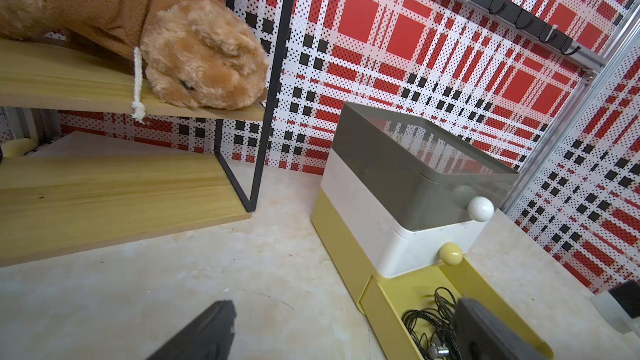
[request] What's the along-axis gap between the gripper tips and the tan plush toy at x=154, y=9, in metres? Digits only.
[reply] 0.203
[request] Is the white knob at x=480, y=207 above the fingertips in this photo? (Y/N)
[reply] Y
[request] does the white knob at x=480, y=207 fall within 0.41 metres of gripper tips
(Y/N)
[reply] Y
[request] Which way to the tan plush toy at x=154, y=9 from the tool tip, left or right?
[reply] left
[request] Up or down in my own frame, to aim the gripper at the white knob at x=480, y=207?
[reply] down
